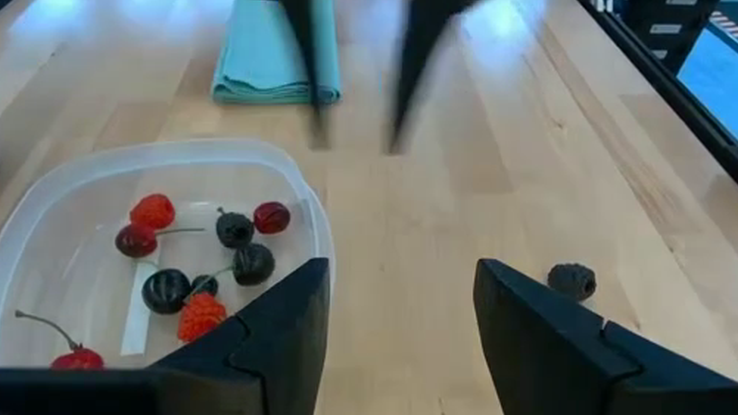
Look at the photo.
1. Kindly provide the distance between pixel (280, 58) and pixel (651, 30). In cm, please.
60.3 centimeters
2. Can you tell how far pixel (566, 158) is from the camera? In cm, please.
39.7 centimeters
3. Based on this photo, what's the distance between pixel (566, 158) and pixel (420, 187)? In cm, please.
13.2 centimeters
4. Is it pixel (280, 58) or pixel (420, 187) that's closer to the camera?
Pixel (420, 187)
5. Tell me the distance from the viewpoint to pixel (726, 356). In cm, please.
27.5 centimeters
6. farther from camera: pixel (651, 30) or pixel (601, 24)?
Pixel (651, 30)
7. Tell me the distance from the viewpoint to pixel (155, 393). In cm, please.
3.5 centimeters
